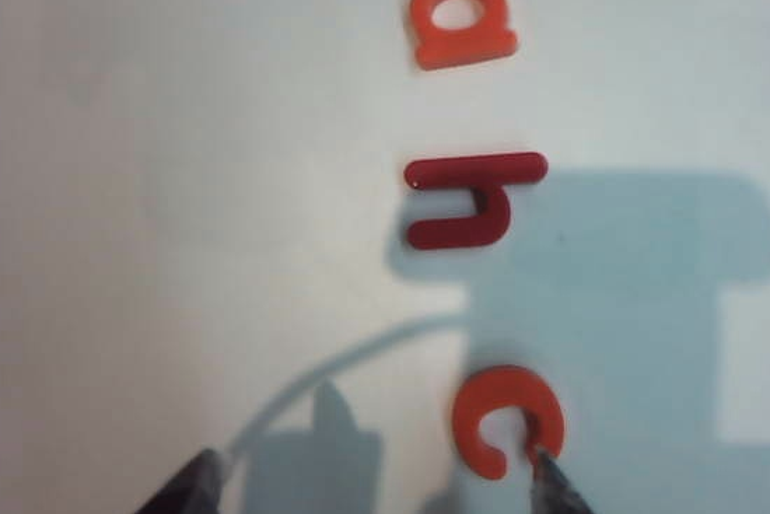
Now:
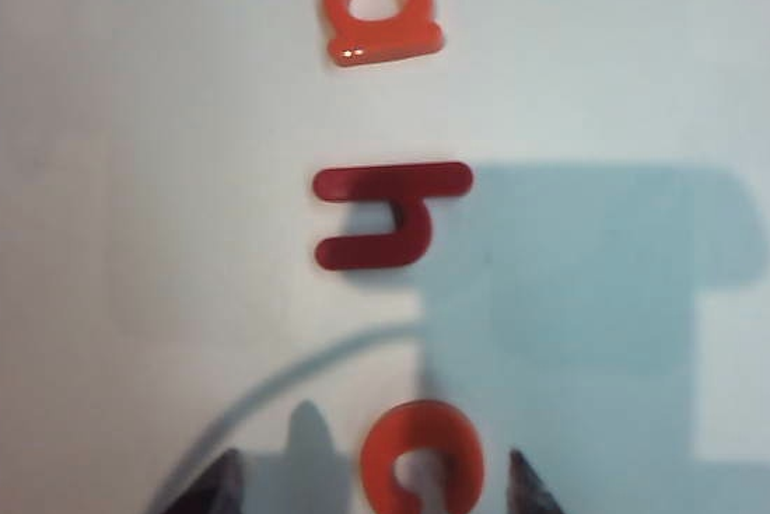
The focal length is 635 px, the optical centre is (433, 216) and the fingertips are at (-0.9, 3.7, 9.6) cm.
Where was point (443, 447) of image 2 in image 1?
[526, 406]
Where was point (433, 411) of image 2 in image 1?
[515, 374]
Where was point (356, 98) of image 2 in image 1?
[439, 97]
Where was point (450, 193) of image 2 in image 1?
[526, 181]
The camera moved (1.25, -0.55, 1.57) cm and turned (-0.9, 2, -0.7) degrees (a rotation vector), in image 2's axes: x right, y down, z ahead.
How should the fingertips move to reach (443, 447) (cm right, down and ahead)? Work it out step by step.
Match in image 1: (526, 406)
Lens distortion: small
Without the rotation = (526, 406) rotated by (0.9, -2, 0.7) degrees = (501, 395)
Shift in x = 501 − 443 = 58 px
Pixels from centre = 501 − 433 = 68 px
Depth = (focal length × move right − pixels from centre × move ahead) ÷ shift = (635 × 1.25 − 68 × 1.57) ÷ 58 = (793.75 − 106.76) ÷ 58 = 686.99 ÷ 58 = 11.8 cm
Right of the camera = (x − centre x) × depth ÷ focal length = (443 − 433) × 11.8 ÷ 635 = 0.2 cm
Down from the camera = (y − centre y) × depth ÷ focal length = (447 − 216) × 11.8 ÷ 635 = 4.3 cm
From the fingertips = (right, down, depth) − fingertips = (0.2, 4.3, 11.8) − (-0.9, 3.7, 9.6) = (1.1, 0.6, 2.2) cm
Between the fingers? no
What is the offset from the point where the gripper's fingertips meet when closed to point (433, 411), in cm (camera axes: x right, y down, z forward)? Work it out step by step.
Match in image 1: (515, 374)
Lens distortion: small
Without the rotation = (515, 374) rotated by (0.9, -2, 0.7) degrees = (490, 364)
Shift in x = 490 − 433 = 57 px
Pixels from centre = 490 − 433 = 57 px
Depth = (focal length × move right − pixels from centre × move ahead) ÷ shift = (635 × 1.25 − 57 × 1.57) ÷ 57 = (793.75 − 89.49) ÷ 57 = 704.26 ÷ 57 = 12.4 cm
Right of the camera = (x − centre x) × depth ÷ focal length = (433 − 433) × 12.4 ÷ 635 = 0.0 cm
Down from the camera = (y − centre y) × depth ÷ focal length = (411 − 216) × 12.4 ÷ 635 = 3.8 cm
From the fingertips = (right, down, depth) − fingertips = (0.0, 3.8, 12.4) − (-0.9, 3.7, 9.6) = (0.9, 0.1, 2.8) cm
Between the fingers? no
